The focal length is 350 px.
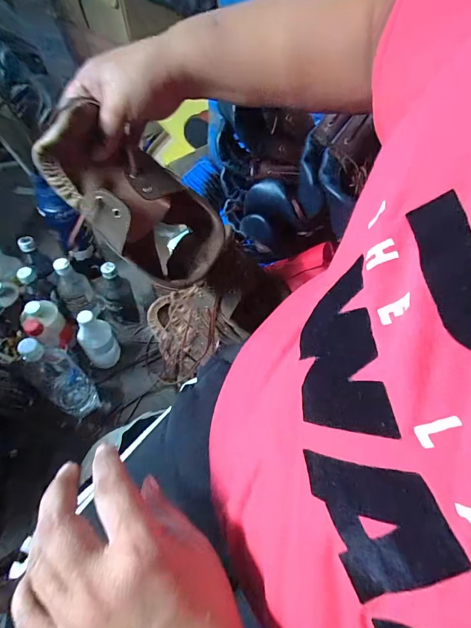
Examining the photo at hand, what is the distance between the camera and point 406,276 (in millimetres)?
127

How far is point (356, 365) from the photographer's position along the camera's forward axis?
0.425 ft

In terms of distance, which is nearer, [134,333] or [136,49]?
[136,49]

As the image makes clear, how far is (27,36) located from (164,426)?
197.5cm

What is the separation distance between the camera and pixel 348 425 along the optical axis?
12.7cm

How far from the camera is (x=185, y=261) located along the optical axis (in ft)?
1.457

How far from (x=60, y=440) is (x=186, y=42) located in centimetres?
74.9

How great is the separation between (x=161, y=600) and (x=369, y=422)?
0.440 feet

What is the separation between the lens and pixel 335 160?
0.442 meters

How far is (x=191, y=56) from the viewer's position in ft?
0.942

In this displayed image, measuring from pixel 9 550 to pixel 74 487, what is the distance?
2.001ft

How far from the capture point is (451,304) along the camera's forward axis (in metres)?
0.113

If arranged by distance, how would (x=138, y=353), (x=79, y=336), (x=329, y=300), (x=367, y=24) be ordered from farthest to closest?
1. (x=138, y=353)
2. (x=79, y=336)
3. (x=367, y=24)
4. (x=329, y=300)

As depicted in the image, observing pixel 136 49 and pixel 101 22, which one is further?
pixel 101 22

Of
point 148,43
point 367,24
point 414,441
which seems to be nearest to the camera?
point 414,441

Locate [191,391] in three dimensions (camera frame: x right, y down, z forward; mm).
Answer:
(-46, 80, 361)

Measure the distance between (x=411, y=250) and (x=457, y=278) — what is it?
2.2 cm

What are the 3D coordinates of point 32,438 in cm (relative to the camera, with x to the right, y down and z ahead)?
(-41.7, 25.6, 71.6)

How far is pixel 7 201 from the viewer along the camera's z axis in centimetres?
113.2

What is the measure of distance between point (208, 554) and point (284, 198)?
1.398 feet

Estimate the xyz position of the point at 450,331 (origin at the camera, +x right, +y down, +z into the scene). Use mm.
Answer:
(69, 6, 111)

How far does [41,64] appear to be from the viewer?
4.791 feet

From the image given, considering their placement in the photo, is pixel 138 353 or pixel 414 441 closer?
pixel 414 441
